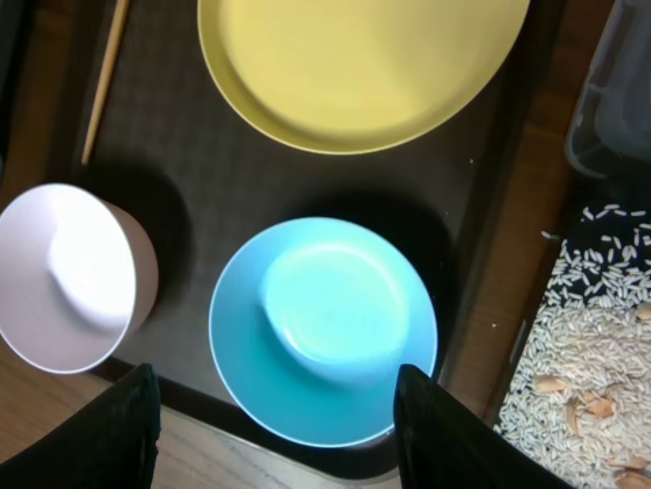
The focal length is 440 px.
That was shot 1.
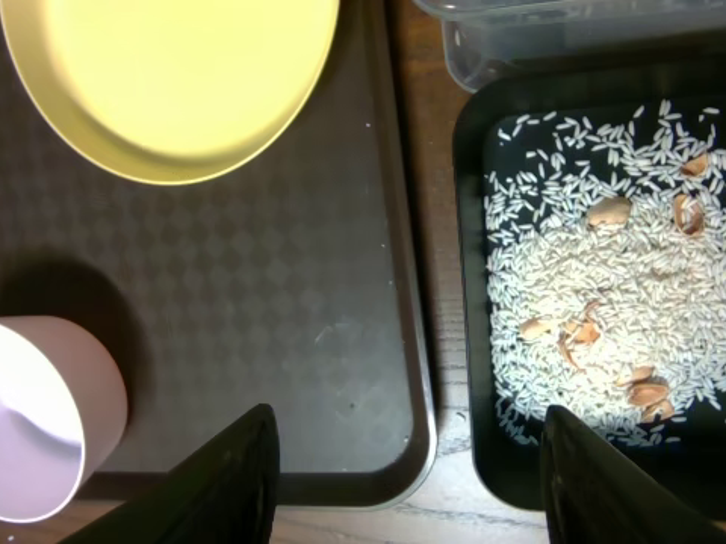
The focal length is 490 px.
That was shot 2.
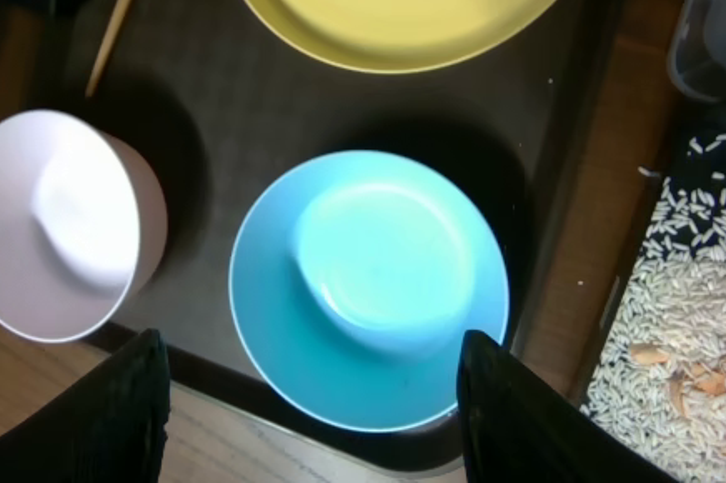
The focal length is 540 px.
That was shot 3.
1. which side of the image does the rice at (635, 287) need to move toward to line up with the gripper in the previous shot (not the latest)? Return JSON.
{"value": "left"}
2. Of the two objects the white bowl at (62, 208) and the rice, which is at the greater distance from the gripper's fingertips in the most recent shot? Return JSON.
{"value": "white bowl"}
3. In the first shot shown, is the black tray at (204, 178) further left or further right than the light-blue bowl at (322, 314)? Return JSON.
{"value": "left"}
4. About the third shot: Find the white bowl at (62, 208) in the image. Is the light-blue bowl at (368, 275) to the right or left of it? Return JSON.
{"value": "right"}
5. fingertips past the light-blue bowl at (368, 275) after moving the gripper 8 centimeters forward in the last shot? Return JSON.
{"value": false}
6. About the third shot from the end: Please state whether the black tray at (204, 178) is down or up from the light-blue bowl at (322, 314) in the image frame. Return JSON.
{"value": "up"}
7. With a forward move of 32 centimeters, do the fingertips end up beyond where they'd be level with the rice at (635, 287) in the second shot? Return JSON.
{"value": true}
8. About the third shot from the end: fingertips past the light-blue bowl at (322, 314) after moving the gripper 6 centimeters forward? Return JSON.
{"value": false}
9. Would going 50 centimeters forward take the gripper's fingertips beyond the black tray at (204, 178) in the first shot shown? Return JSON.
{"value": true}
